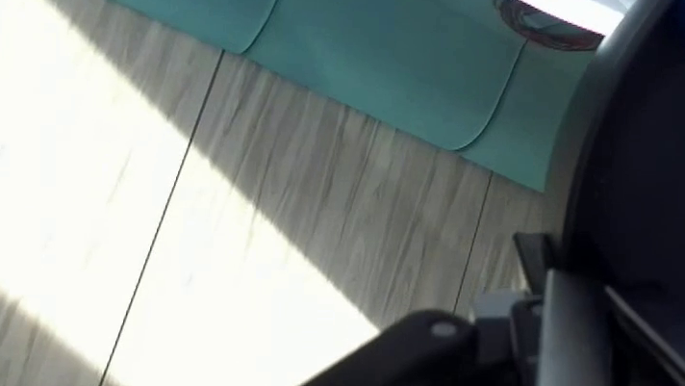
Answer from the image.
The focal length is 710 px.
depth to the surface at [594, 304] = 12 cm.
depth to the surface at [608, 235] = 19 cm.
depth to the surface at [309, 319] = 196 cm.
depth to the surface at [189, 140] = 184 cm.
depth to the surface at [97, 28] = 176 cm.
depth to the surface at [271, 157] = 191 cm.
